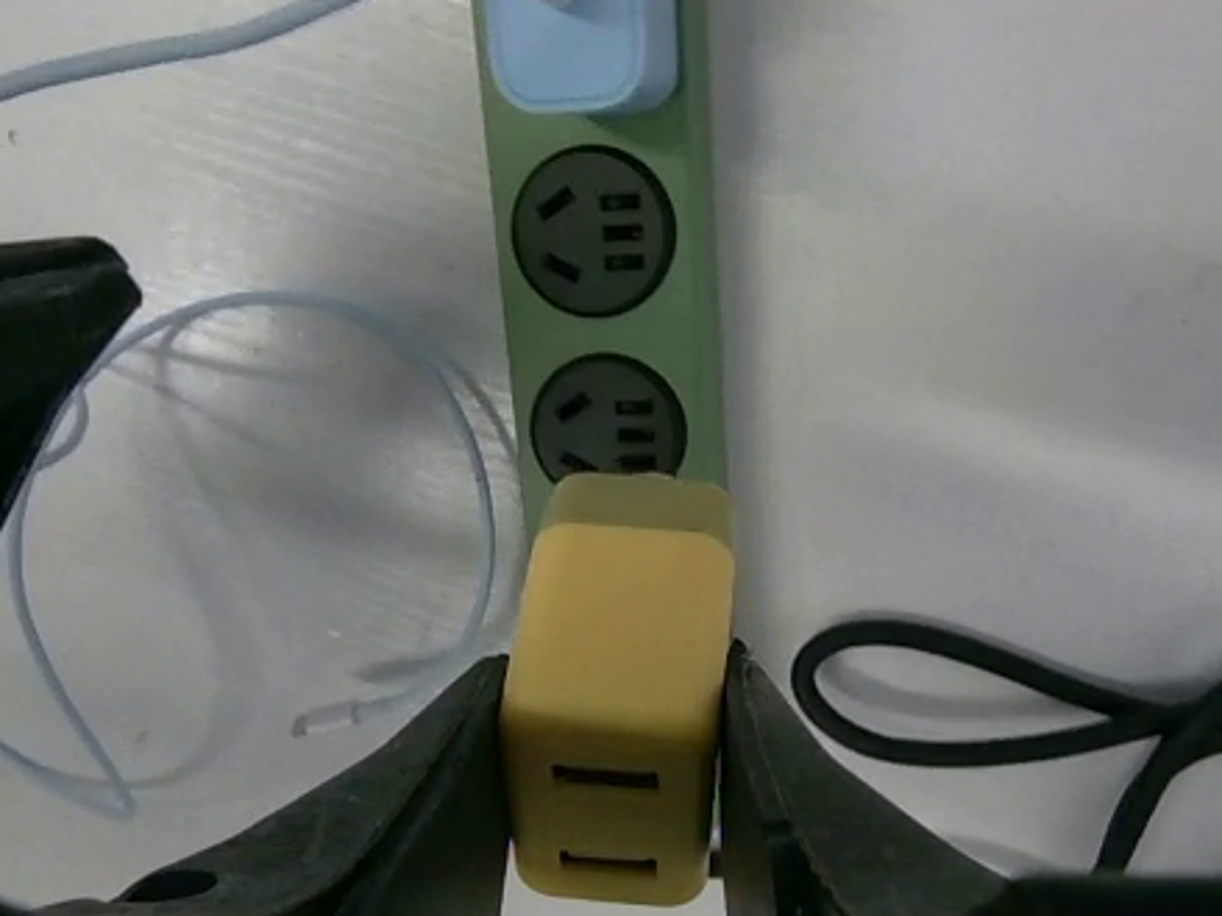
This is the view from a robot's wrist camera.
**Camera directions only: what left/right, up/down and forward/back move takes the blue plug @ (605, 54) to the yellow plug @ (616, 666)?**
0.4 cm right, 9.7 cm down, 5.7 cm back

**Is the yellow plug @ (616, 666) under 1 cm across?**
no

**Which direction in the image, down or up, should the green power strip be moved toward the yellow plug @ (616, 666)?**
down

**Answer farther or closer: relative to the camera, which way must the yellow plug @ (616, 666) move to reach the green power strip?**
farther

